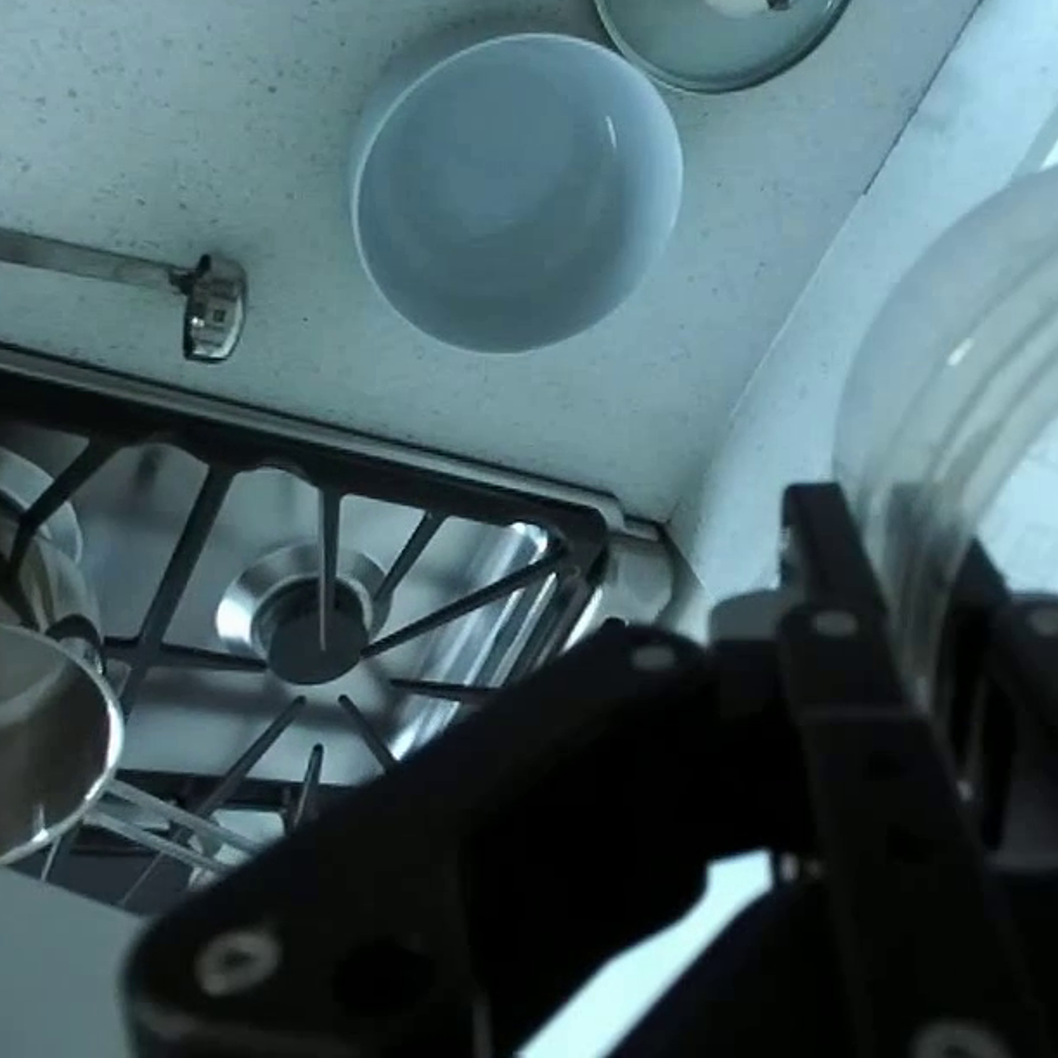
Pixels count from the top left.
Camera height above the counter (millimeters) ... 646
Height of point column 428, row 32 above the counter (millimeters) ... 0
